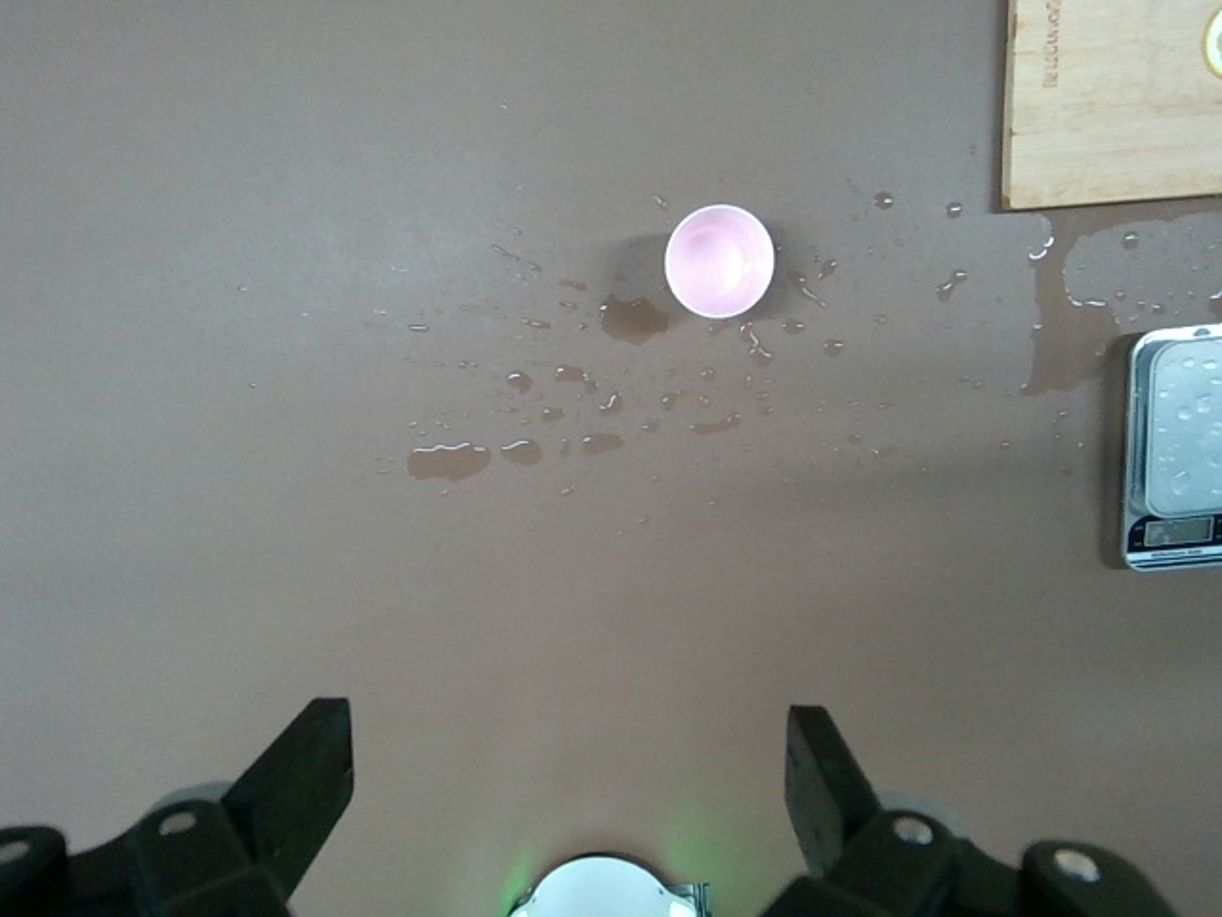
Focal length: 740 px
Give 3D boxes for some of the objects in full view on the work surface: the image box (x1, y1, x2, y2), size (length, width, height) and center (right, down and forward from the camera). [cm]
1. pink cup: [664, 204, 775, 319]; [8.2, 7.8, 4.6]; [8.2, -15.2, 57.7] cm

